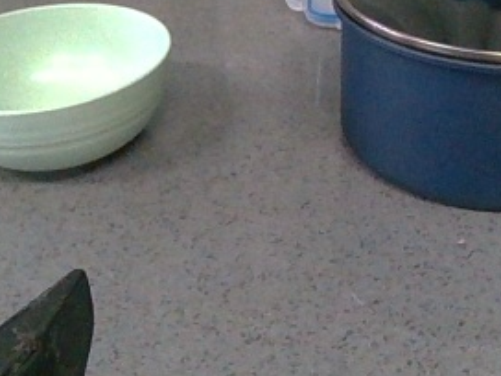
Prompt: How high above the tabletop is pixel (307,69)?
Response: Its height is 0 cm.

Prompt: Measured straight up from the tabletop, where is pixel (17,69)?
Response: Its height is 3 cm.

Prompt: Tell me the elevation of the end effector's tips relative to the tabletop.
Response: The tips are 15 cm up.

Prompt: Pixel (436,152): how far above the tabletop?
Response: It's 3 cm up.

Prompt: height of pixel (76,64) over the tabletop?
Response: It's 2 cm up.

